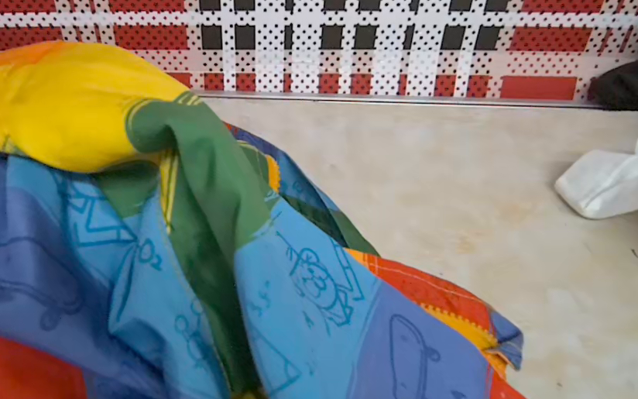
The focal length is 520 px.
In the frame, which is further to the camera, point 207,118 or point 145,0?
point 145,0

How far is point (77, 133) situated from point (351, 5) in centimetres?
37.1

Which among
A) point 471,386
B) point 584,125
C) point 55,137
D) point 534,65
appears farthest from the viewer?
point 534,65

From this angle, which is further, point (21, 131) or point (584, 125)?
point (584, 125)

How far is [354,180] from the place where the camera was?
368mm

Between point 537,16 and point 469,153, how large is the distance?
0.546 feet

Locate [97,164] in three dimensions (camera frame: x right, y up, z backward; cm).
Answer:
(-6.4, 0.9, -14.3)

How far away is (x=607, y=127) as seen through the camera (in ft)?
1.443

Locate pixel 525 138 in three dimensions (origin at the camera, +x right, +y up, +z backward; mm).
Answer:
(154, 44, -421)

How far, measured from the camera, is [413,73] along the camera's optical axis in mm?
509

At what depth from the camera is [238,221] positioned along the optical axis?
0.428ft

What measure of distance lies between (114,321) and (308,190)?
6.24 inches

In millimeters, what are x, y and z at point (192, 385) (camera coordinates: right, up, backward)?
(-38, -51, -150)

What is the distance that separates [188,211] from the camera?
15.5 centimetres

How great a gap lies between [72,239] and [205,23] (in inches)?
13.73

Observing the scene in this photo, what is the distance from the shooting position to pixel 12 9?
0.436 m

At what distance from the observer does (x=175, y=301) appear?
0.504 ft

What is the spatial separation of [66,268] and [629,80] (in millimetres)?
478

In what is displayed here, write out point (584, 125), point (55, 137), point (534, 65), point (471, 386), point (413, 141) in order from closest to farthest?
point (55, 137), point (471, 386), point (413, 141), point (584, 125), point (534, 65)

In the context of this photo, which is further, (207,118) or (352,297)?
(352,297)

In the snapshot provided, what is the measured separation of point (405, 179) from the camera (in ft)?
1.219

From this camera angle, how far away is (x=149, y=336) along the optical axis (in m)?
0.156

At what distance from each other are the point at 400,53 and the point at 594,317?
0.937 ft
